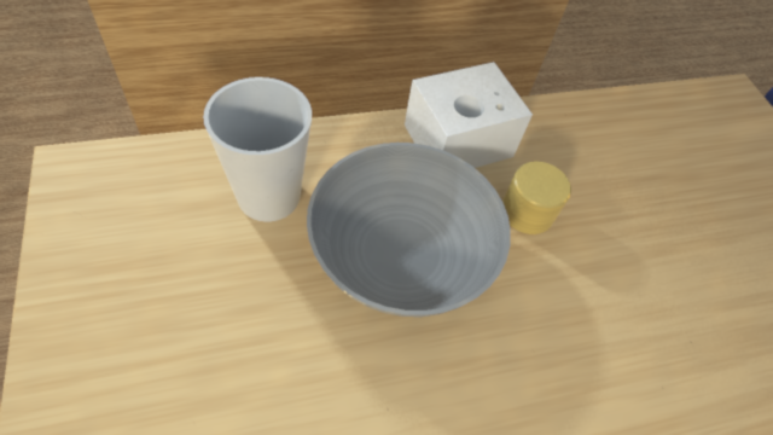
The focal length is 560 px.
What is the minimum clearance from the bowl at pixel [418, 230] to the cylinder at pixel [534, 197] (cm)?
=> 2.3 cm
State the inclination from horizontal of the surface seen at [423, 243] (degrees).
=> 0 degrees
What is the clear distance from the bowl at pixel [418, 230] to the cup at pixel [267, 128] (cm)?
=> 1.5 cm
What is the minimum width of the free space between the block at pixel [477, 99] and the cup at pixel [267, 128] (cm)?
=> 10.8 cm
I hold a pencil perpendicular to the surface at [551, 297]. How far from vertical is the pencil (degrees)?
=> 0 degrees
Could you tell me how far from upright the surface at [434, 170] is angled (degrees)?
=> 28 degrees
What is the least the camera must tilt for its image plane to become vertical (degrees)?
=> 56 degrees
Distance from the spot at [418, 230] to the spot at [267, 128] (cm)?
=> 14.3 cm
